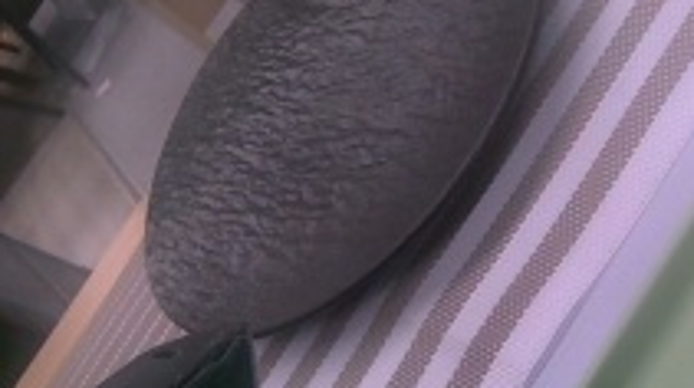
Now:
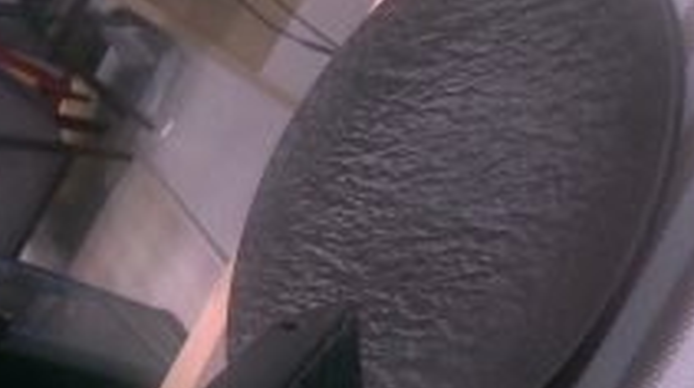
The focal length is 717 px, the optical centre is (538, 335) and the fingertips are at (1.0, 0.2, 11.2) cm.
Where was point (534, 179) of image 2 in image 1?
[427, 86]
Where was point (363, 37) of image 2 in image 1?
out of view
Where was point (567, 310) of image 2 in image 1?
[438, 180]
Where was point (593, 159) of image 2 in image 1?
[473, 67]
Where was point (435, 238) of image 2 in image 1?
[340, 137]
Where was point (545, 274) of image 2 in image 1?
[426, 158]
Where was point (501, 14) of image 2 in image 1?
out of view
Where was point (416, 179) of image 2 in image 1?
[329, 89]
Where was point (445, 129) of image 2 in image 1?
[359, 48]
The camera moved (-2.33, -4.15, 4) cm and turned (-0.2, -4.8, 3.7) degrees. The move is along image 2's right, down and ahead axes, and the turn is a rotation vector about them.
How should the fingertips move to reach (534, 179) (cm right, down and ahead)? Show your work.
Match in image 1: (427, 86)
Lens distortion: small
Corrected for the turn = (427, 86) rotated by (0.2, 4.8, -3.7) degrees = (472, 91)
Disparity in y = 91 - 179 = -88 px
Pixels from centre = 91 - 335 = -244 px
Depth = (focal length * move down - pixels from centre * move ahead) / disparity = (717 * (-4.15) - (-244) * 4) / (-88) = (-2975.55 - (-976)) / (-88) = -1999.55 / (-88) = 22.7 cm
Right of the camera = (x - centre x) * depth / focal length = (534 - 538) * 22.7 / 717 = -0.1 cm
Down from the camera = (y - centre y) * depth / focal length = (179 - 335) * 22.7 / 717 = -4.9 cm
Offset = (right, down, depth) - fingertips = (-0.1, -4.9, 22.7) - (1.0, 0.2, 11.2) = (-1.1, -5.1, 11.5) cm
Would the fingertips close on that exact spot? no
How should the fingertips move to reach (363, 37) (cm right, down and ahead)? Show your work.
Match in image 1: out of view, so can't triangulate
Depth by eye ≈ 29.9 cm
Right of the camera = (x - centre x) * depth / focal length = (363 - 538) * 29.9 / 717 = -7.3 cm
Down from the camera = (y - centre y) * depth / focal length = (37 - 335) * 29.9 / 717 = -12.4 cm
Offset = (right, down, depth) - fingertips = (-7.3, -12.4, 29.9) - (1.0, 0.2, 11.2) = (-8.3, -12.6, 18.7) cm
Would the fingertips close on that exact spot? no
